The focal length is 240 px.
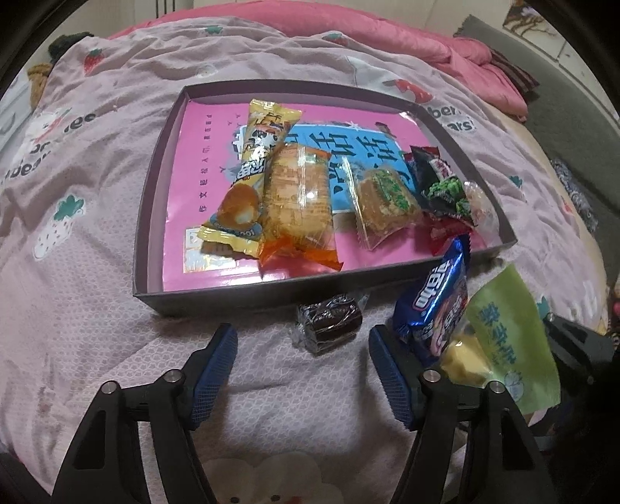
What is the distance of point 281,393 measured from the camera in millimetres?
113

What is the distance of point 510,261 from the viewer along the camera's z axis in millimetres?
185

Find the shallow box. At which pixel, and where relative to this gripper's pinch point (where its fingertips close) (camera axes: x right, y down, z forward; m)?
(240, 298), offset (-0.031, -0.019, -0.018)

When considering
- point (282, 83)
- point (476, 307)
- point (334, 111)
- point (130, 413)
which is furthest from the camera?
point (334, 111)

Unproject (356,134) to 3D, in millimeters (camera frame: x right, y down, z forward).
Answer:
(54, -137, 220)

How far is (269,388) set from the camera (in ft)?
0.37

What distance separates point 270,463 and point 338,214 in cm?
16.5

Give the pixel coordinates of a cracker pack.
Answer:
[298, 202]

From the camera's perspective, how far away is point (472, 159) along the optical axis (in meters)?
0.26

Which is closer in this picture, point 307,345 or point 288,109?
point 307,345

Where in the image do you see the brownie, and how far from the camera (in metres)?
(329, 323), 0.115 metres

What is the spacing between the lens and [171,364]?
105 mm

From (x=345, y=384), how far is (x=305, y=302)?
0.05 meters

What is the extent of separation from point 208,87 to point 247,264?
0.675 ft

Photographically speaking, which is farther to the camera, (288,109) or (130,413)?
(288,109)

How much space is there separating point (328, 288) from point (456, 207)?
0.376 ft

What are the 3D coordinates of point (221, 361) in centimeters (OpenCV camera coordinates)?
(-3.7, 4.2, 9.4)

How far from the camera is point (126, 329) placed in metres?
0.10

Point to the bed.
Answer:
(97, 216)

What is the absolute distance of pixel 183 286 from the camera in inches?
4.87

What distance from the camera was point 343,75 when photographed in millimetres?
286
